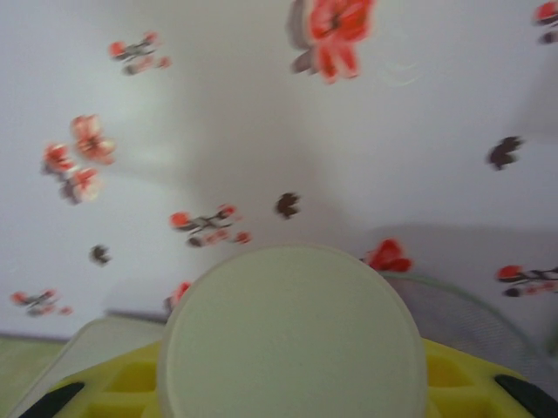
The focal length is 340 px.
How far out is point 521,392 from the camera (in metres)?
0.058

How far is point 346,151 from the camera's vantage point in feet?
1.371

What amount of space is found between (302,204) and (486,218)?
0.240 metres

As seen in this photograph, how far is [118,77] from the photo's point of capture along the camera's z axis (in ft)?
1.334

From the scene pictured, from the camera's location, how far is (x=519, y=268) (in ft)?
1.544

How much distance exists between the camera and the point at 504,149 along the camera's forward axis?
0.391 metres

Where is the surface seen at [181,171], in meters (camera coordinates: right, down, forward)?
(-0.136, -0.052, 0.462)

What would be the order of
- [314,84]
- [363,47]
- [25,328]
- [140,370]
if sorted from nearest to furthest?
[140,370] < [363,47] < [314,84] < [25,328]

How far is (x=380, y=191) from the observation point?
439 millimetres

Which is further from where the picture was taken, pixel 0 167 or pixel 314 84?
pixel 0 167

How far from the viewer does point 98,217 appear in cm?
52.0

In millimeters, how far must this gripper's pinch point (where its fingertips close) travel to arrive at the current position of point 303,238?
400

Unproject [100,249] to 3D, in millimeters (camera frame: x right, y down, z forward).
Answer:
(-296, 66, 553)

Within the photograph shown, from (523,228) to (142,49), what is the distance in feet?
1.713

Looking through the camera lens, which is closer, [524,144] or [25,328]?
[524,144]

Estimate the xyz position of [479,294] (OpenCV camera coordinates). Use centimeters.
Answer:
(29.5, 12.7, 50.2)

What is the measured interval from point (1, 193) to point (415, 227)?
62.0 centimetres

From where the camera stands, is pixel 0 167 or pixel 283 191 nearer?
pixel 283 191

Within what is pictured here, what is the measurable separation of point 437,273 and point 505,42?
30.5cm

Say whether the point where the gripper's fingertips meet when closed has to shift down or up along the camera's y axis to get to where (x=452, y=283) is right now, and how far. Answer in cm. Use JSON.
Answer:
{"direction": "down", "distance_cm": 7.3}

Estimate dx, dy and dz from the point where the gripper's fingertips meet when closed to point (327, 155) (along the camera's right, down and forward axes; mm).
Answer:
(55, -104, 331)

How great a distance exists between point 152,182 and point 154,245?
0.367 ft

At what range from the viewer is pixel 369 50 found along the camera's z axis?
1.174 ft

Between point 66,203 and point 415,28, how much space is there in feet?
1.720

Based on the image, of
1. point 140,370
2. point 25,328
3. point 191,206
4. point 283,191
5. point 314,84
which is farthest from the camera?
point 25,328

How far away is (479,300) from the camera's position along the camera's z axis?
367 millimetres

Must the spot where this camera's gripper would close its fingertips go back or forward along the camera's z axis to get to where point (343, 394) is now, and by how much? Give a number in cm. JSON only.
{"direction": "back", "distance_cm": 3.5}
